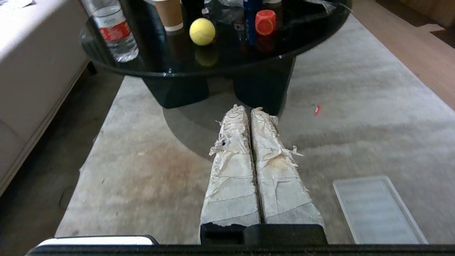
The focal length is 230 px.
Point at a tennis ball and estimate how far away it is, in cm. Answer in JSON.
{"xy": [203, 27], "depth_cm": 56.6}
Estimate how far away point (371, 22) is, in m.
1.48
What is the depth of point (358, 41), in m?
1.33
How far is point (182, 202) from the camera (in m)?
0.78
